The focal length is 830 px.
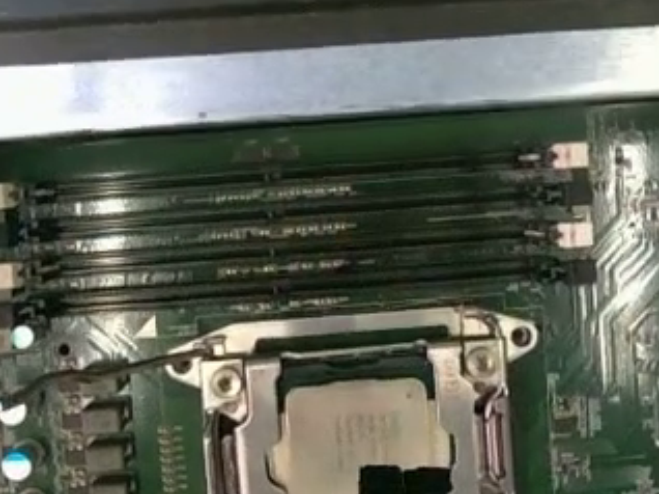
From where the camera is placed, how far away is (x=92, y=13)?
7.5cm

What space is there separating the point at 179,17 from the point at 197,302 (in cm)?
15.7

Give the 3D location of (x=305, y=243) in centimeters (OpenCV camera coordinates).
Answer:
(-0.6, -0.1, 22.5)

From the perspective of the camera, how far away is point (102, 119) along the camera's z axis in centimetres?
7.7

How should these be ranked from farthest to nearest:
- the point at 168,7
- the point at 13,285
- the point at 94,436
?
the point at 94,436
the point at 13,285
the point at 168,7

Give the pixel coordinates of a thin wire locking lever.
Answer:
[123, 368]

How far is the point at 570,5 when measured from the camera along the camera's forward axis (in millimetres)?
76

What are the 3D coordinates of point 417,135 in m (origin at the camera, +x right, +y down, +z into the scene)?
(0.024, -0.031, 0.224)

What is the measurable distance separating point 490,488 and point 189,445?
0.08 m

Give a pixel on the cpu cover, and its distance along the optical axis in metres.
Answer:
[378,349], 0.226 metres

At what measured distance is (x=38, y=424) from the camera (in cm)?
23.0

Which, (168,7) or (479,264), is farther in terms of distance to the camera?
(479,264)

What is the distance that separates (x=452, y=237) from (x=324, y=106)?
0.15m

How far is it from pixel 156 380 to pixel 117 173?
58 millimetres

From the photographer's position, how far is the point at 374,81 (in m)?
0.08

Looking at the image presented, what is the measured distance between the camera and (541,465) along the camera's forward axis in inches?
9.22

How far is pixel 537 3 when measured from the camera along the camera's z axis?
7.6 cm

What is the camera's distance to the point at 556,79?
77 millimetres

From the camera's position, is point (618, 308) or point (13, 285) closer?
point (13, 285)
